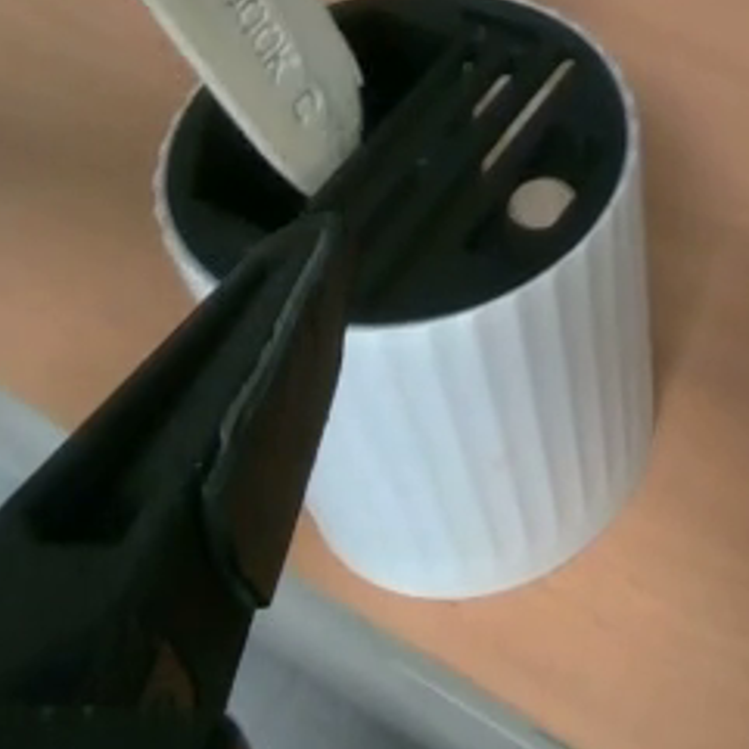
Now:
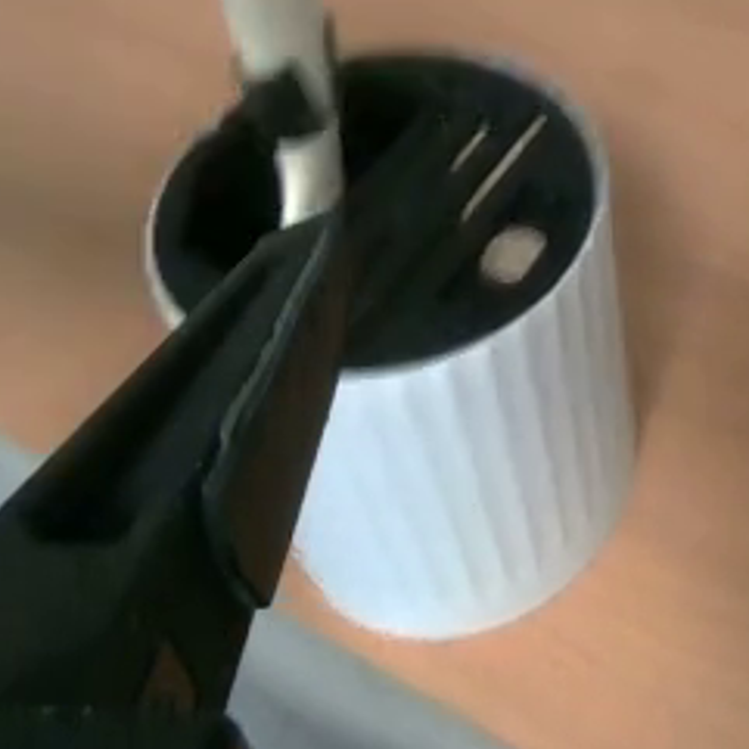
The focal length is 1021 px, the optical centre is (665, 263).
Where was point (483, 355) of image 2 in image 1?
[509, 308]
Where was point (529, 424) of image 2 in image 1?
[552, 383]
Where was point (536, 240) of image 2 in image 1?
[562, 192]
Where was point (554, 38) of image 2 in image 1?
out of view
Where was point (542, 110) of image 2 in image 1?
[568, 54]
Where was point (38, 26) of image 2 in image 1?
out of view
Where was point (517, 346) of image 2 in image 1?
[544, 300]
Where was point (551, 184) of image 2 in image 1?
[578, 132]
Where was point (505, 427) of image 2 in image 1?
[526, 385]
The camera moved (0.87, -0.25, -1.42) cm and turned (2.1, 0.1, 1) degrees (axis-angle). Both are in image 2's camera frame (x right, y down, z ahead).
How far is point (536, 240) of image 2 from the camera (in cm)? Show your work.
In image 1: (562, 192)
Lens distortion: small
Corrected for the turn = (562, 192) rotated by (-2.1, -0.1, -1) degrees = (559, 231)
Parallax in x = 559 − 536 = 23 px
Pixels from centre = 559 − 665 = -106 px
Depth = (focal length × move right − pixels from centre × move ahead) / parallax = (1021 × 0.87 − (-106) × (-1.42)) / 23 = (888.27 − 150.52) / 23 = 737.75 / 23 = 32.1 cm
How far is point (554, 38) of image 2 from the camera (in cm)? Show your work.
In image 1: out of view, so can't triangulate
Estimated depth ≈ 70.9 cm
